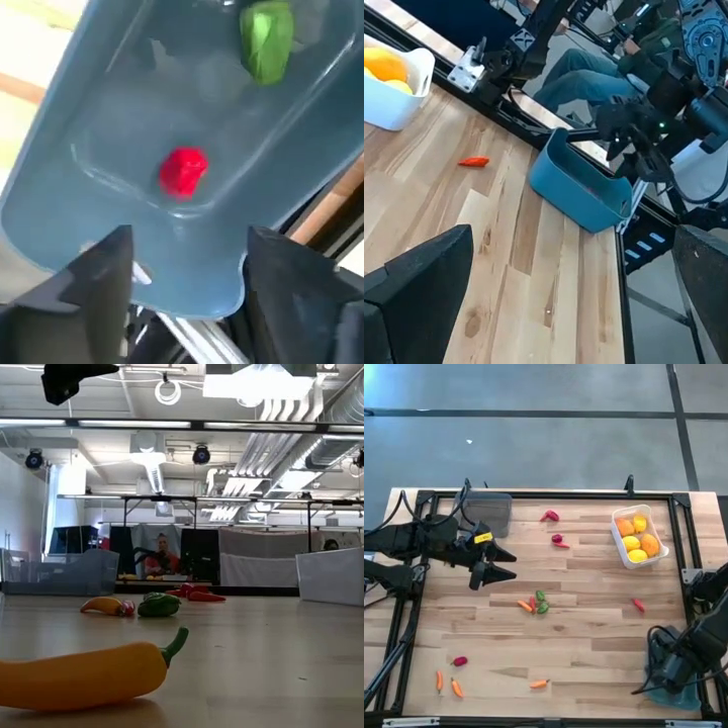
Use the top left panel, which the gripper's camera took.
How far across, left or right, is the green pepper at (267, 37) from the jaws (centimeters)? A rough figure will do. About 4 centimeters right, I think.
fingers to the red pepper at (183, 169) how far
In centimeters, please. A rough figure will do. 11 centimeters in a straight line.
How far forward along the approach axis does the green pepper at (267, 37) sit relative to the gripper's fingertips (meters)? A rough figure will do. Approx. 0.08 meters.
